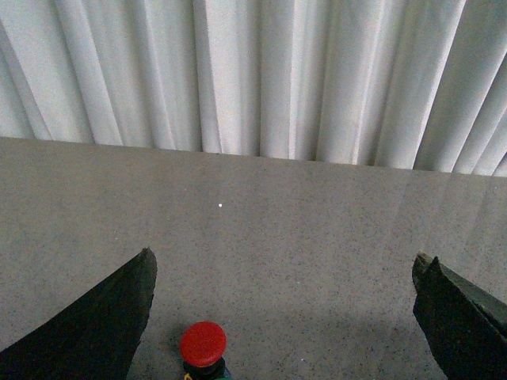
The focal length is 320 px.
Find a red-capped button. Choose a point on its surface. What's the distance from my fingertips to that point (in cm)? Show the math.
Where the fingertips would meet: at (280, 261), depth ≈ 10.2 cm
Red-capped button: at (203, 344), depth ≈ 23.8 cm
Forward = object depth − fingertip depth = 23.8 − 10.2 = 13.6 cm
Right of the fingertips ≈ -4.6 cm
Down from the fingertips ≈ 9.2 cm
Total distance = √(forward² + right² + down²) = √(13.6² + (-4.6)² + 9.2²) = 17.1 cm
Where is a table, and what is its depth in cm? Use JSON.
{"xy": [317, 214], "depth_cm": 53.0}
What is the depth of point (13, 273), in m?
0.41
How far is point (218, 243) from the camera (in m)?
0.46
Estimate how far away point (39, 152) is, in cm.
73.2
